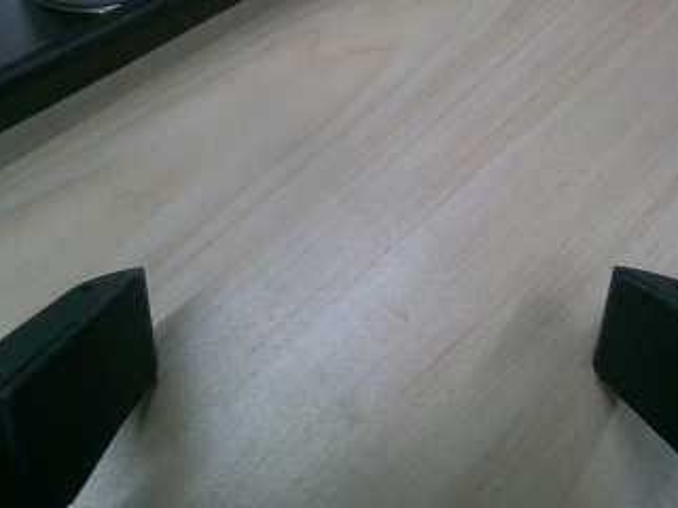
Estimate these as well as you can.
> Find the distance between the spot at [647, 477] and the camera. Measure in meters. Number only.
0.071
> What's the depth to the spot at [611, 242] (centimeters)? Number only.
9.6
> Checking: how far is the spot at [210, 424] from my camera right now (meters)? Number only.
0.076
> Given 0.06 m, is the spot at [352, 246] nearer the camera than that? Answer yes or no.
No.
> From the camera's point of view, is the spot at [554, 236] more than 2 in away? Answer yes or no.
Yes.
